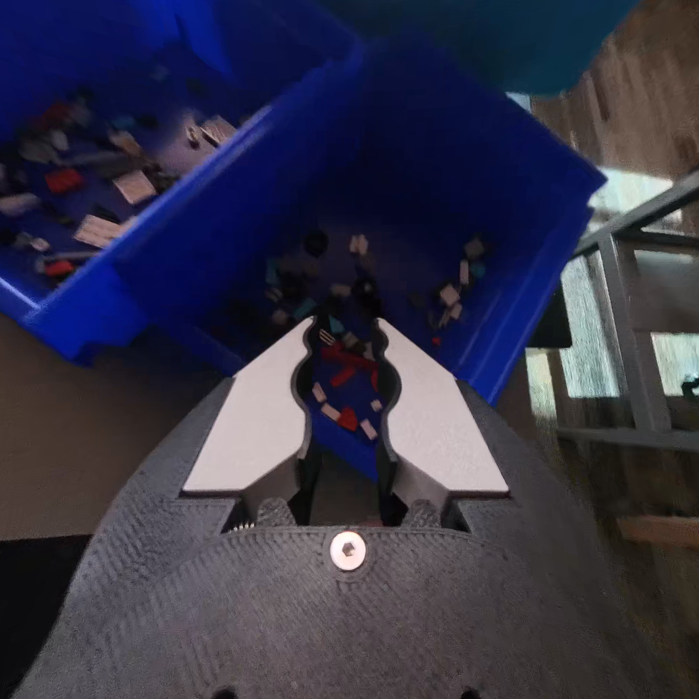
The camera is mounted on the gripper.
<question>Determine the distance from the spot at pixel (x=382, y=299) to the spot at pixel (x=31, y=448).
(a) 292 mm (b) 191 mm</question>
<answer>a</answer>
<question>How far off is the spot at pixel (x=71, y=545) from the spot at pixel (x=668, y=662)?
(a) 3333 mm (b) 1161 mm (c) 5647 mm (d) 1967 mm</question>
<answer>d</answer>
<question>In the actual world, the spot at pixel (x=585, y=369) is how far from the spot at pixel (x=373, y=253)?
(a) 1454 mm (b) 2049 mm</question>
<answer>a</answer>
